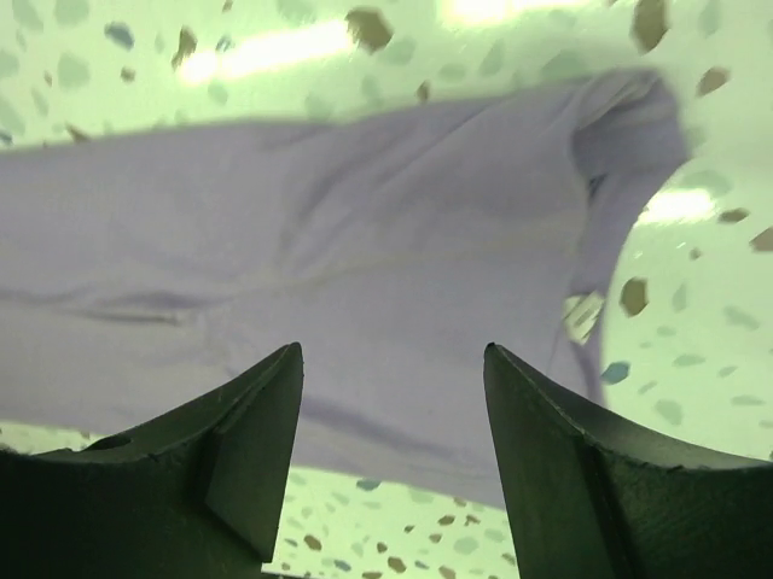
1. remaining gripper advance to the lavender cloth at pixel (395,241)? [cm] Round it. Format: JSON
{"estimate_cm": 10}
